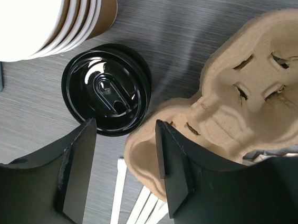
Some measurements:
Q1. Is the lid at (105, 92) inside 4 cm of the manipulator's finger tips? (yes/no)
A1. no

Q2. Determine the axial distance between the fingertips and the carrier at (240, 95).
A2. approx. 5.9 cm

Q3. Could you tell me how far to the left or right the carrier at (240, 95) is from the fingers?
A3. right by 11.7 cm

